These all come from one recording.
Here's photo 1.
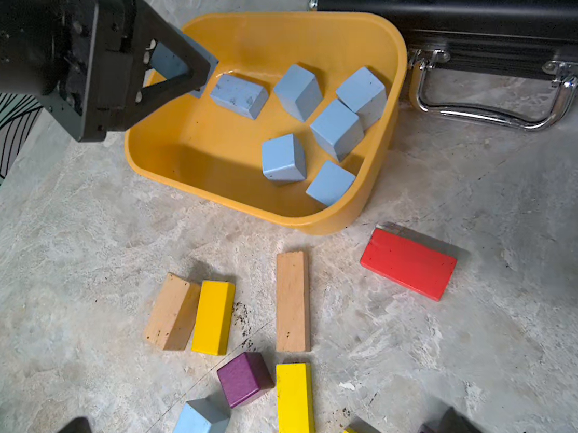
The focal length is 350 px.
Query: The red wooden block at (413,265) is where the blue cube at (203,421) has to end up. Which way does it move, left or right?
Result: right
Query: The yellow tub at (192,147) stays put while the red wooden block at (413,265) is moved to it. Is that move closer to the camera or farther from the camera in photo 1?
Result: farther
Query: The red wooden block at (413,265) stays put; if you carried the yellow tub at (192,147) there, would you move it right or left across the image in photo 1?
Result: right
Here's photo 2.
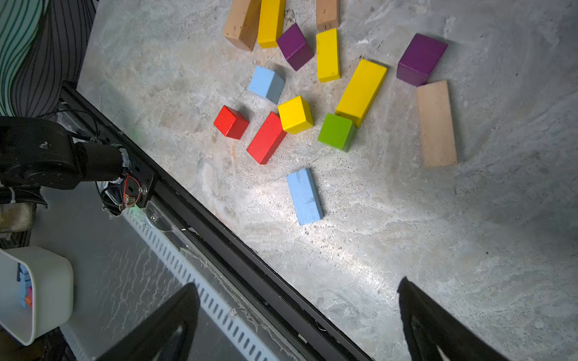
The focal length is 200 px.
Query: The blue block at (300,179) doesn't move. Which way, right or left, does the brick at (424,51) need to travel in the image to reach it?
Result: left
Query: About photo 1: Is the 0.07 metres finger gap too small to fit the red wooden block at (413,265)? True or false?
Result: False.
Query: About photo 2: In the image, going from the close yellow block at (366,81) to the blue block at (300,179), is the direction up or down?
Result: down
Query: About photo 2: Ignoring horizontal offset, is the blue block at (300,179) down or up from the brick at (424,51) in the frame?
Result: down
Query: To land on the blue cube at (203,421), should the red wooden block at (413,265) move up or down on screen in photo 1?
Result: down
